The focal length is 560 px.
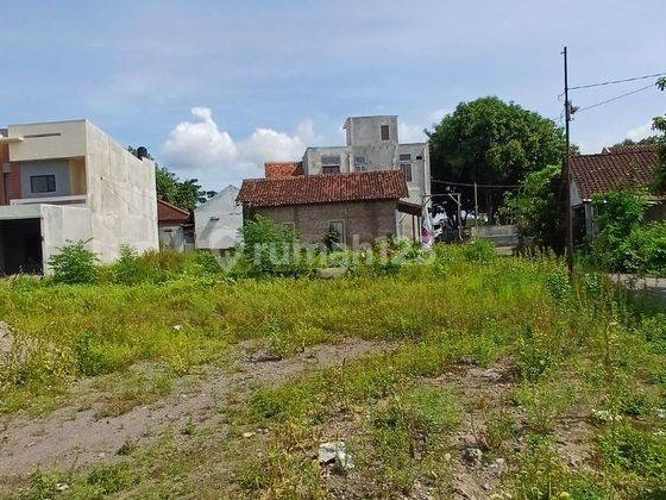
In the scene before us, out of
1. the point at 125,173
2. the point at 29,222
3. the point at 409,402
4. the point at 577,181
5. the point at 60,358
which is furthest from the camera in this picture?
the point at 125,173

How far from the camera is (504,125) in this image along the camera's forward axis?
1376 inches

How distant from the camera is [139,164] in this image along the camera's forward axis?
31.1 metres

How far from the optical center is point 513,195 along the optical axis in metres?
33.7

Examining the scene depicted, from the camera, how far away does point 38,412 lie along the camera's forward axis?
18.8 feet

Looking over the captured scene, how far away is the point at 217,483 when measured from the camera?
3.74 m

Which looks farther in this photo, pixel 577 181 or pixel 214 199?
pixel 214 199

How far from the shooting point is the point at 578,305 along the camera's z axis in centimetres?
776

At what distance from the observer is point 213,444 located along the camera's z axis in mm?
4475

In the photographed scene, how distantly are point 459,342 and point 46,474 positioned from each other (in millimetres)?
4765

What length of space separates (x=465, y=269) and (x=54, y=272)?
11916 mm

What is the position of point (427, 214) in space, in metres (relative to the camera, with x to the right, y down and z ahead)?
(5.32, -1.98, 31.81)

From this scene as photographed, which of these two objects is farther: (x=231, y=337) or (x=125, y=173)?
(x=125, y=173)

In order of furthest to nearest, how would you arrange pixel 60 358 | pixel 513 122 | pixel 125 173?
1. pixel 513 122
2. pixel 125 173
3. pixel 60 358

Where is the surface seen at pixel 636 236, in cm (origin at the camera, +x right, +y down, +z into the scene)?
(789, -36, 1477)

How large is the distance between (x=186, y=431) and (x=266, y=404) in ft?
2.49

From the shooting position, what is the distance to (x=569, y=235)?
10752 millimetres

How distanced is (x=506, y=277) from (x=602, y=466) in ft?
24.0

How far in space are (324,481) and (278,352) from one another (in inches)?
153

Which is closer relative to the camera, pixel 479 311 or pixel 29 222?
pixel 479 311

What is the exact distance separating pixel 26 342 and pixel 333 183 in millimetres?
17567

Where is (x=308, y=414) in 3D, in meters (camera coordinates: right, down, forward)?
(-0.21, 1.41, 4.80)

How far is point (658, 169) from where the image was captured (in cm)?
1009
